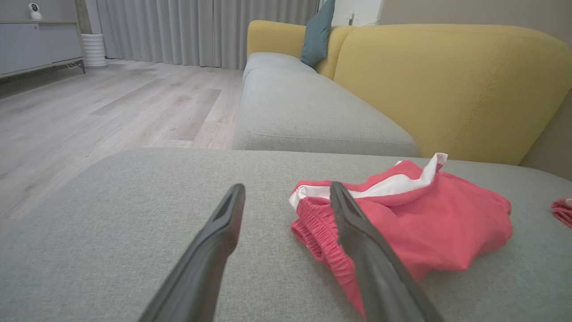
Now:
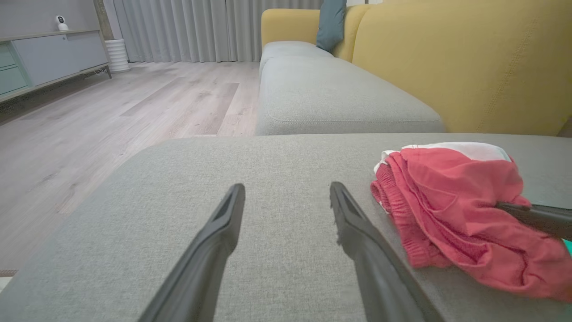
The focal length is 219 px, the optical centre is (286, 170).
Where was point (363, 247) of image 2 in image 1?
on the gripper
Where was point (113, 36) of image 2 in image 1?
[91, 30]
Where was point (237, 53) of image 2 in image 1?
[222, 59]
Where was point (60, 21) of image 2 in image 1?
[34, 9]
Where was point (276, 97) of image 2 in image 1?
[256, 109]
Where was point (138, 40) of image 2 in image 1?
[118, 36]
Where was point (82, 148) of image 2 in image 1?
[43, 147]
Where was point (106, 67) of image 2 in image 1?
[81, 61]
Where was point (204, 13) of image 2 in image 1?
[190, 17]
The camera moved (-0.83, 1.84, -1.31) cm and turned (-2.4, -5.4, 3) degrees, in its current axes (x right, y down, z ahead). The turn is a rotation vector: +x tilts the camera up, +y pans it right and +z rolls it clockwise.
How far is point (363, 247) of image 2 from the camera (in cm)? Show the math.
Match in image 1: it moves with the camera, so can't triangulate
Depth by eye ~ 7.5 cm
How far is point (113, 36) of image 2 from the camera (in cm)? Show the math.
Match in image 1: (91, 30)
Lens distortion: too large to triangulate
Depth by eye ~ 264.8 cm
